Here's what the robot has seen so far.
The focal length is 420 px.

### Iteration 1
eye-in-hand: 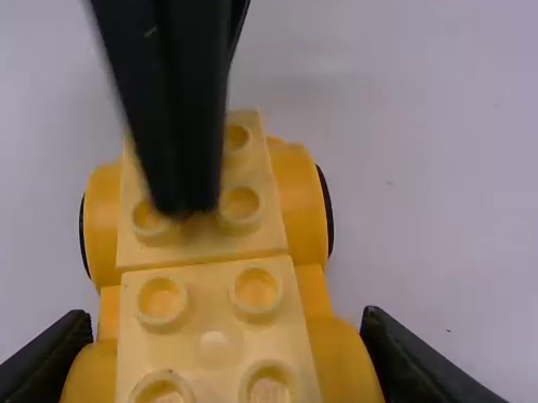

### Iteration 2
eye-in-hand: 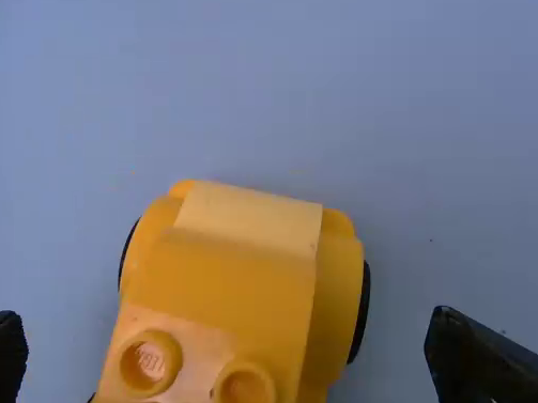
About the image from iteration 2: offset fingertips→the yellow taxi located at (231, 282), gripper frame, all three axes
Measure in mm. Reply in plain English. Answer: Approximately 1mm right, 19mm up and 6mm back.
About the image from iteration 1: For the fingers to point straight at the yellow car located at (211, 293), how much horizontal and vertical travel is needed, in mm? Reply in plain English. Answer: Just 2mm left and 23mm up.
